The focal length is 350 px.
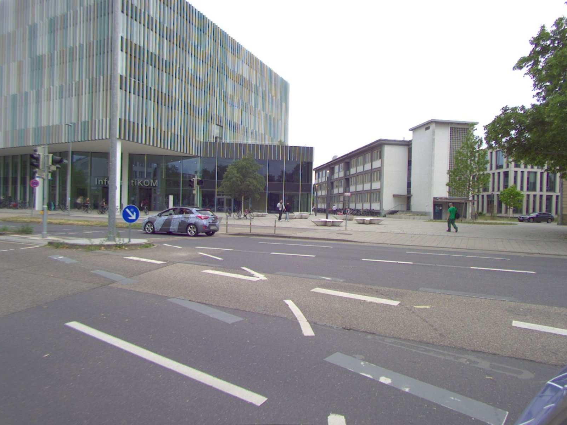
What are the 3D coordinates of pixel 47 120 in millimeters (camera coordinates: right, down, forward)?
(-29061, -10907, 42560)

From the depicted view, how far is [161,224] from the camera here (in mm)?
17868

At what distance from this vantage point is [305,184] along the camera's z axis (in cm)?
5316

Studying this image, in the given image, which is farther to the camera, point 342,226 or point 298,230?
point 342,226

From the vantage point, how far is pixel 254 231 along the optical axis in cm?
2059

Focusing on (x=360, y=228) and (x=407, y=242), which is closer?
(x=407, y=242)

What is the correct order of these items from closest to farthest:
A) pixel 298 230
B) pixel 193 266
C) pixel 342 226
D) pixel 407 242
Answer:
pixel 193 266
pixel 407 242
pixel 298 230
pixel 342 226

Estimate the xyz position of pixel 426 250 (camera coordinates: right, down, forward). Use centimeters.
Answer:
(542, 140, 1344)

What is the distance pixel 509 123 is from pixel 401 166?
33.4 m

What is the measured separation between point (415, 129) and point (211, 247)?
4707 centimetres

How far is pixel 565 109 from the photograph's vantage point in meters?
16.4

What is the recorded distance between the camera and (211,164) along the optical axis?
51.0m

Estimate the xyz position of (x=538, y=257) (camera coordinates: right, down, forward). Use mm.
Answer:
(8895, 1503, 12520)

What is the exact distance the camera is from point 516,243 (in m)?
16.8

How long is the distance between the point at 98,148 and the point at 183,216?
35282 mm

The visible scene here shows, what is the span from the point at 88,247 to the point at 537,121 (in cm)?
2343

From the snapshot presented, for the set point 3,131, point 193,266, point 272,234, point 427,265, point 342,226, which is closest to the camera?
point 193,266

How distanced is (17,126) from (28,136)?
273 cm

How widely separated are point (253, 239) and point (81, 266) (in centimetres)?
915

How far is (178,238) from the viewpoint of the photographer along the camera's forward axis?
15.8 meters

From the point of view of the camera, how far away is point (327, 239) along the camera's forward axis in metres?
17.4

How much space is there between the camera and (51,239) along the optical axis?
12.7 meters
